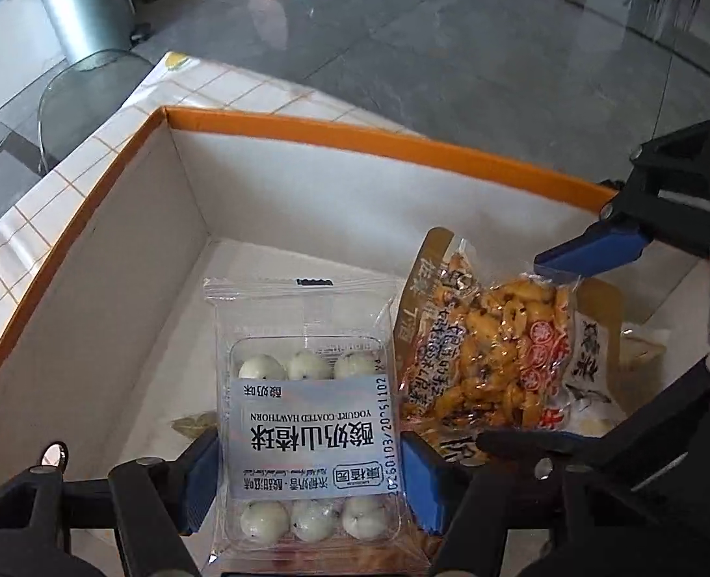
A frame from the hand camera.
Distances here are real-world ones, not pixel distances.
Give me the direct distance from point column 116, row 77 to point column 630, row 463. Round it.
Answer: Approx. 1.46 meters
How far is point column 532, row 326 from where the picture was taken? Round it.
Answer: Approx. 0.19 meters
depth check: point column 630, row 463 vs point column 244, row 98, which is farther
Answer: Point column 244, row 98
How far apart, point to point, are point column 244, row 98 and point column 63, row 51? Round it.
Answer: Approx. 1.25 meters
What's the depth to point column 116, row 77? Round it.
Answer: Approx. 1.18 meters
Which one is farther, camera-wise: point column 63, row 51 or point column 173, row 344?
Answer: Point column 63, row 51
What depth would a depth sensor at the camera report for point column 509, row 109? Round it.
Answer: Approx. 1.05 meters
